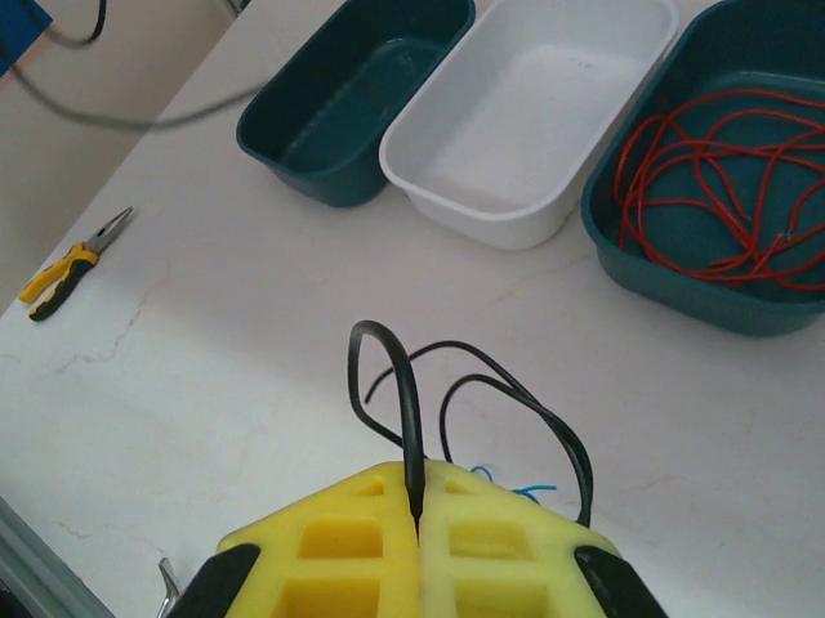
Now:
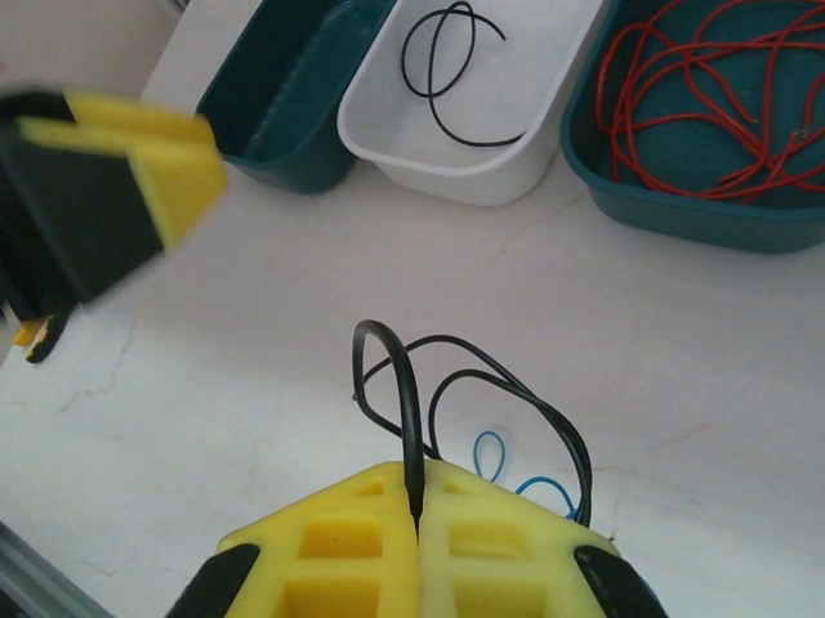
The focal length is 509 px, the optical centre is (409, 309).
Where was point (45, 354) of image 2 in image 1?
[48, 315]
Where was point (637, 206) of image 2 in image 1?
[638, 274]
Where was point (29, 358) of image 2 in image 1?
[31, 315]
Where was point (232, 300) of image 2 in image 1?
[246, 294]
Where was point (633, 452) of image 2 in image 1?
[602, 491]
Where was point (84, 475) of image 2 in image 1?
[70, 437]
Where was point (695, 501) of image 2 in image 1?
[651, 543]
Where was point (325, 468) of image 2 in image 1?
[314, 464]
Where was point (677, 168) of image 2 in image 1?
[676, 246]
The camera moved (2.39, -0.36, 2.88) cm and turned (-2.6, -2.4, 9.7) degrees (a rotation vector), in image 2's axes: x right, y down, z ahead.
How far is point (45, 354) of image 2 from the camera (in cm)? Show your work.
Same point in image 1: (48, 315)
Lens distortion: small
Corrected for the turn = (48, 315) rotated by (2.6, 2.4, -9.7) degrees = (84, 349)
Parallax in x = 84 - 45 = 39 px
Pixels from centre = 84 - 409 = -325 px
Depth = (focal length × move right - pixels from centre × move ahead) / parallax = (509 × 2.39 - (-325) × 2.88) / 39 = (1216.51 - (-936)) / 39 = 2152.51 / 39 = 55.2 cm
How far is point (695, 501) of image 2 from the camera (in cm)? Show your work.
Same point in image 1: (651, 543)
Lens distortion: small
Corrected for the turn = (651, 543) rotated by (2.6, 2.4, -9.7) degrees = (708, 475)
Parallax in y = 475 - 501 = -26 px
Pixels from centre = 475 - 309 = 166 px
Depth = (focal length × move down - pixels from centre × move ahead) / parallax = (509 × (-0.36) - 166 × 2.88) / (-26) = (-183.24 - 478.08) / (-26) = -661.32 / (-26) = 25.4 cm
